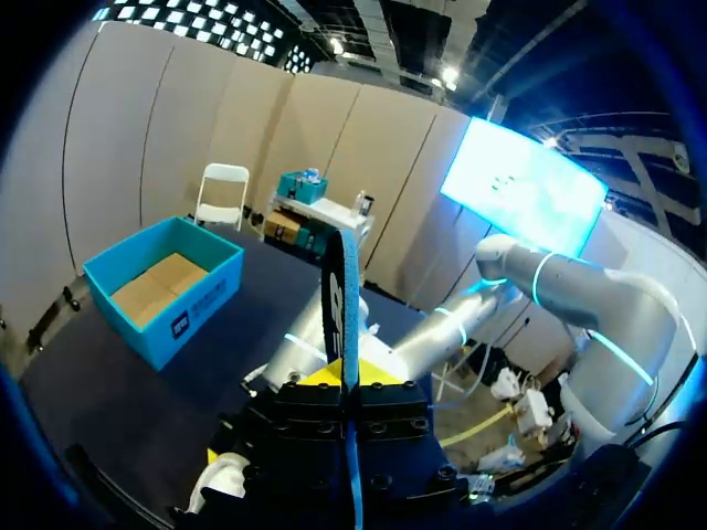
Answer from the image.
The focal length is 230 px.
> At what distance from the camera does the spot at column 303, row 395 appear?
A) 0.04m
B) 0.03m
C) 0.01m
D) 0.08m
D
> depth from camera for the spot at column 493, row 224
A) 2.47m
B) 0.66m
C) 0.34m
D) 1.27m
D
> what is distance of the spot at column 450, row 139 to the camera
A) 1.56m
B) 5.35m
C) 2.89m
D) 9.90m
A
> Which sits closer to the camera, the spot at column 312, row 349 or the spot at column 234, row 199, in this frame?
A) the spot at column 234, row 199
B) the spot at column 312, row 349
B
